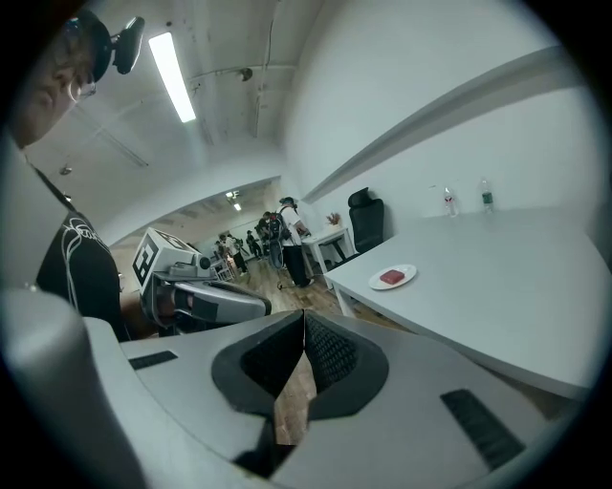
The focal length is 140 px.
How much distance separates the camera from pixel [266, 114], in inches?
Roughly 79.3 inches
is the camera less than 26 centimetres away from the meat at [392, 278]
Nope
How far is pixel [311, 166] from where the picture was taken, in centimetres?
Roughly 198.8 centimetres
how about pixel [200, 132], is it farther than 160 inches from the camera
Nope
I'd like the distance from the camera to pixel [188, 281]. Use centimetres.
Roughly 14.1 centimetres
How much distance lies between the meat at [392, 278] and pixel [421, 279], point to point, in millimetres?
Roughly 92 millimetres
